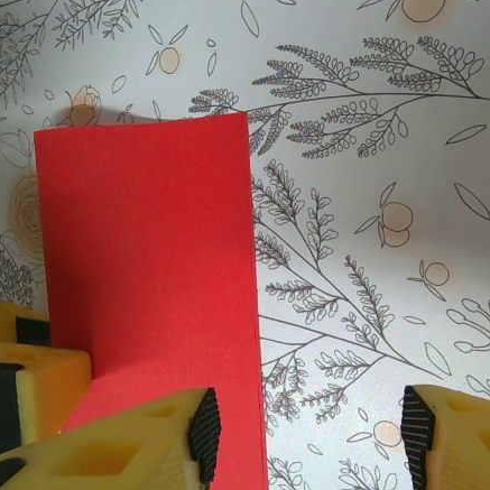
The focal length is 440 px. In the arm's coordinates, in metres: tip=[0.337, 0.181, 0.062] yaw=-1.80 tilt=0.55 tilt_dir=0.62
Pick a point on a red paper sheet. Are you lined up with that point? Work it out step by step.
Red paper sheet: pixel (147, 205)
Where the gripper would land: (375, 340)
Gap right in the picture ~ -0.084 m
Gap up in the picture ~ 0.043 m
Picture right, in the arm's axes = (cos(yaw), sin(yaw)) = (cos(-1.80), sin(-1.80)) = (-0.227, -0.974)
Picture up, in the arm's axes = (-sin(yaw), cos(yaw)) = (0.974, -0.227)
Move = gap right * picture right + gap up * picture up = -0.084 * (-0.227, -0.974) + 0.043 * (0.974, -0.227) = (0.061, 0.072) m
Goal = tip + move = (0.337, 0.181) + (0.061, 0.072) = (0.398, 0.253) m
Distance to move = sqrt(0.061**2 + 0.072**2) = 0.094 m
Lined up (within 0.02 m)? 0.094 >= 0.02, so no
